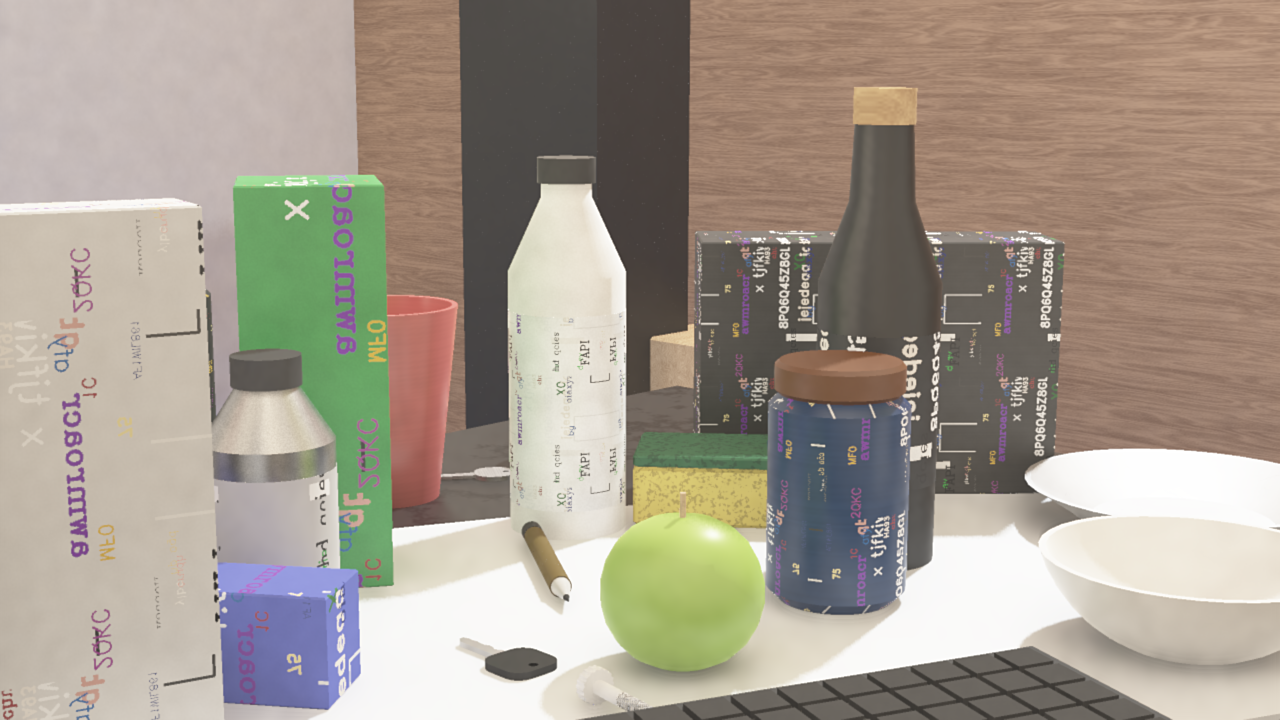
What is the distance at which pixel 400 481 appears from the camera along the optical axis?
912mm

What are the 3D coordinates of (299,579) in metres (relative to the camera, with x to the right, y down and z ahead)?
(-0.132, 0.085, 0.636)

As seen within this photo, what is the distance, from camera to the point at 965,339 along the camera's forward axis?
36.38 inches

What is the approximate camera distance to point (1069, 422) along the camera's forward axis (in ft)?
10.94

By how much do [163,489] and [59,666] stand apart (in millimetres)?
68

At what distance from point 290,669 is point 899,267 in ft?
1.10

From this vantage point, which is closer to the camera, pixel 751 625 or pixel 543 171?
pixel 751 625

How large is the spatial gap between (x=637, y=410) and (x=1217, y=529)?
0.51m

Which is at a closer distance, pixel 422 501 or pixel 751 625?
pixel 751 625

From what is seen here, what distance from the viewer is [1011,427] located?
0.93 metres

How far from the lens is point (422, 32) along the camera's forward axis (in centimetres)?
440.5

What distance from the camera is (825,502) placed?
0.72m

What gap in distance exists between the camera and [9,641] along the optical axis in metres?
0.55

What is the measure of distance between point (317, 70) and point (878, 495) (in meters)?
4.00

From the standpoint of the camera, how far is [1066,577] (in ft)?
2.21

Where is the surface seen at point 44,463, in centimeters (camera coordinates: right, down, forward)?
(-19.7, 3.4, 54.3)

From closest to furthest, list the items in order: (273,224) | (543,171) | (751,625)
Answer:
(751,625), (273,224), (543,171)
